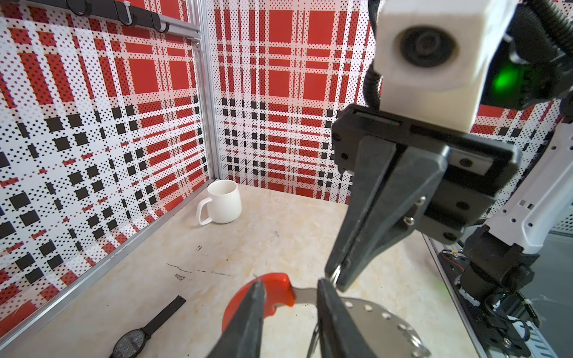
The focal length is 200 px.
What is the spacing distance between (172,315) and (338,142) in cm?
40.6

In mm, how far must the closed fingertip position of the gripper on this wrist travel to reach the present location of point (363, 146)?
86

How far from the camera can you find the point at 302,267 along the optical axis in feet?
1.492

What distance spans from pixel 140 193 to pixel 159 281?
0.249m

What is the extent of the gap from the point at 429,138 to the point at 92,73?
0.563m

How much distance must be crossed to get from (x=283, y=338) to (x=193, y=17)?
2.547ft

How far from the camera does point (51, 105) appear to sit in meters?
0.343

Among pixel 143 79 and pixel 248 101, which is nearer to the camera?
pixel 143 79

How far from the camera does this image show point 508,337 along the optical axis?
1.145ft

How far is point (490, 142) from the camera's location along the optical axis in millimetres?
107

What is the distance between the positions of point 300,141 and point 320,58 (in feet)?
0.791

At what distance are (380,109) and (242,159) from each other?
69.2 cm

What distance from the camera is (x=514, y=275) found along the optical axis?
1.080ft

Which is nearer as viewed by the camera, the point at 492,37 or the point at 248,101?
the point at 492,37

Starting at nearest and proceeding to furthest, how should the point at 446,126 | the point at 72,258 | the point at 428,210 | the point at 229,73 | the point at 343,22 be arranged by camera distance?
the point at 446,126 → the point at 428,210 → the point at 72,258 → the point at 343,22 → the point at 229,73

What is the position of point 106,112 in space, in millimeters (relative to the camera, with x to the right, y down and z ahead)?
(-391, -128, 428)

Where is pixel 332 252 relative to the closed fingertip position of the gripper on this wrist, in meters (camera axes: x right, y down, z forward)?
(0.023, -0.014, 0.012)

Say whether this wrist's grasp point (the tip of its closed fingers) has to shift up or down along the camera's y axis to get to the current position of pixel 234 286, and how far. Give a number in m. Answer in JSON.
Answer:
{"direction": "down", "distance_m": 0.157}

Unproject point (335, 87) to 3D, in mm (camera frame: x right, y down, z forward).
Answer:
(134, -251, 602)

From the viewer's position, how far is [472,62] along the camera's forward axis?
66 mm

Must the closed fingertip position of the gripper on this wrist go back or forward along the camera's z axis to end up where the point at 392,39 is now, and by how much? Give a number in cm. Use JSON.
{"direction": "back", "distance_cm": 2.2}

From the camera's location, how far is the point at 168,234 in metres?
0.515

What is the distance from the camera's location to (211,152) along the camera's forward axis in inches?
30.61

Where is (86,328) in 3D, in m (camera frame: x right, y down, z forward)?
(-0.336, 0.232, 0.331)

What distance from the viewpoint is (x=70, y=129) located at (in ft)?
1.230

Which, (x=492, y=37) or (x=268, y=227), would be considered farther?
(x=268, y=227)

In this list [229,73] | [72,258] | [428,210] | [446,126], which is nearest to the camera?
[446,126]
